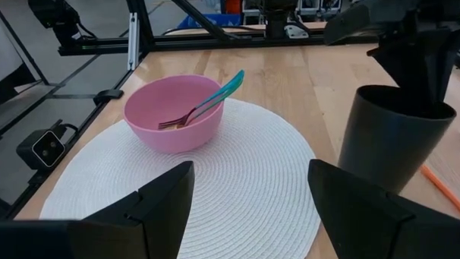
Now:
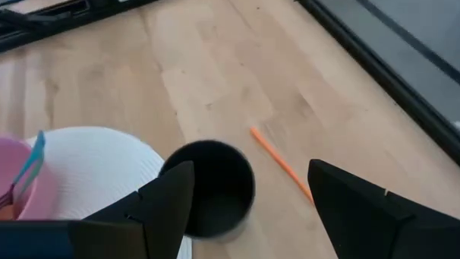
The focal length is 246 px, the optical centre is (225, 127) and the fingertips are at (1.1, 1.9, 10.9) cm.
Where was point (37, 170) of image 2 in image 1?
[217, 102]
